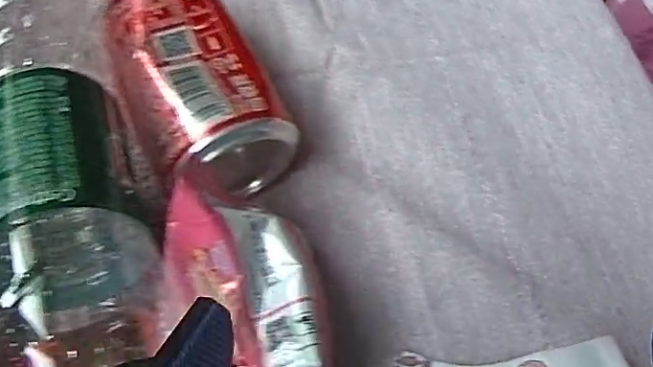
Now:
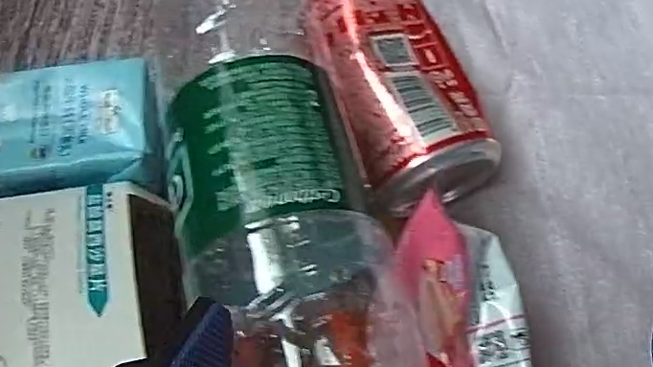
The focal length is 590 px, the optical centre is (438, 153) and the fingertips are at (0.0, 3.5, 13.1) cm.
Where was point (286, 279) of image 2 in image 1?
[29, 279]
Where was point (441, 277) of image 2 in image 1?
[211, 265]
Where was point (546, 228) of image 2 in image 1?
[371, 203]
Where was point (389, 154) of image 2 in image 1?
[167, 147]
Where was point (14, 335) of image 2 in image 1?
out of view
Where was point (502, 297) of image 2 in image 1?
[285, 280]
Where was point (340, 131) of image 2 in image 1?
[104, 131]
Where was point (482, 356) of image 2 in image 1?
[270, 344]
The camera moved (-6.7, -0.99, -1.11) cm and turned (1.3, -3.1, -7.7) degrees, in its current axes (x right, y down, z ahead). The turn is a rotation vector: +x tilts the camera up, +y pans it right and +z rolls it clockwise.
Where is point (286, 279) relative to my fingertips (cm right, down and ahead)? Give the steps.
In image 1: (29, 279)
Lens distortion: too large to triangulate
Depth by eye ≈ 14.1 cm
Right of the camera ≈ -3.8 cm
Down from the camera ≈ 3.1 cm
Offset = (right, down, depth) - fingertips = (-3.8, 3.1, 14.1) - (0.0, 3.5, 13.1) = (-3.8, -0.4, 1.0) cm
Between the fingers? maybe
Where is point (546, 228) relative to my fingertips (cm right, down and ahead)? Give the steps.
In image 1: (371, 203)
Lens distortion: small
With the camera's turn undone = (371, 203) rotated by (-1.3, 3.1, 7.7) degrees = (396, 209)
Shift in x = 396 - 546 = -150 px
Pixels from centre = 396 - 438 = -42 px
Depth = (focal length · move right - pixels from centre · move ahead) / shift = (590 · (-6.7) - (-42) · (-1.11)) / (-150) = (-3953 - 46.62) / (-150) = -3999.62 / (-150) = 26.7 cm
Right of the camera = (x - centre x) · depth / focal length = (546 - 438) · 26.7 / 590 = 4.9 cm
Down from the camera = (y - centre y) · depth / focal length = (228 - 153) · 26.7 / 590 = 3.4 cm
Offset = (right, down, depth) - fingertips = (4.9, 3.4, 26.7) - (0.0, 3.5, 13.1) = (4.9, -0.1, 13.6) cm
Between the fingers? no
